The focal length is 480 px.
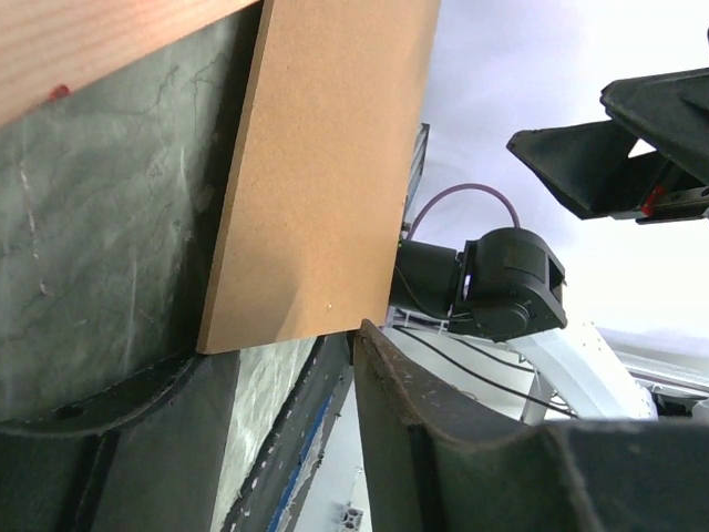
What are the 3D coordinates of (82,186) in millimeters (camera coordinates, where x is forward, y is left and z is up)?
(76, 46, 13)

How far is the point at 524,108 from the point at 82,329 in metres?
0.619

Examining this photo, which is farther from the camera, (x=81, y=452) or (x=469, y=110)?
(x=469, y=110)

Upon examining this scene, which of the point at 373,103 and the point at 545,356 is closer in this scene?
the point at 373,103

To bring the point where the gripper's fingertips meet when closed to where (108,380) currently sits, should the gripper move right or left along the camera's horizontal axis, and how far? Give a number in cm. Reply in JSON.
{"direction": "left", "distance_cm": 3.1}

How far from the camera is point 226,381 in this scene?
5.29 inches

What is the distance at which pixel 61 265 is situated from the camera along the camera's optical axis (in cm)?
7.5

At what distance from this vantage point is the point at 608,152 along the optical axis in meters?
0.347

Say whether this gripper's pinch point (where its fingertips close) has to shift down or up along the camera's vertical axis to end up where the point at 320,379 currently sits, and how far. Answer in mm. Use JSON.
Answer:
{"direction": "down", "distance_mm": 54}

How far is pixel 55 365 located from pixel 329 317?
14.4 cm

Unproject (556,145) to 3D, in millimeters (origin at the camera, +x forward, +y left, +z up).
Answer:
(338, -137, 82)

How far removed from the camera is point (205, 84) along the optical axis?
0.350 feet

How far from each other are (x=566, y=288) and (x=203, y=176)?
1.252 feet

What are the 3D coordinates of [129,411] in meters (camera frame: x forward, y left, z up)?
(0.073, 0.036, -0.023)

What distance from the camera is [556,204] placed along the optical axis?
2.170 ft

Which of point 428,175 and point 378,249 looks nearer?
point 378,249

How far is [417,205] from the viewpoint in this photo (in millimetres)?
689

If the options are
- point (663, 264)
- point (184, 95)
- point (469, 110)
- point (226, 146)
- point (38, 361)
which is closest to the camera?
point (38, 361)

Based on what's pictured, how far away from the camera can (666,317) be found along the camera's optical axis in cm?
73.4

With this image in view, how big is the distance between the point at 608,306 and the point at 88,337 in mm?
783

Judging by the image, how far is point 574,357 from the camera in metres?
0.421

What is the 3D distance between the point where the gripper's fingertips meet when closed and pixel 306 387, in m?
0.132

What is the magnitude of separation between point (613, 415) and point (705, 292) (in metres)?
0.357

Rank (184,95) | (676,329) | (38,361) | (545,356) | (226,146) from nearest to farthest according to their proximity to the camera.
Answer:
(38,361), (184,95), (226,146), (545,356), (676,329)

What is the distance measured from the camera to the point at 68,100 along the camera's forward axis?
2.75 inches

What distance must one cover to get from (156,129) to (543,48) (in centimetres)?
58.3

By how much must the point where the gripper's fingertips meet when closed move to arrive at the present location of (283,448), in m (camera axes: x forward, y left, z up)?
(0.098, 0.018, -0.077)
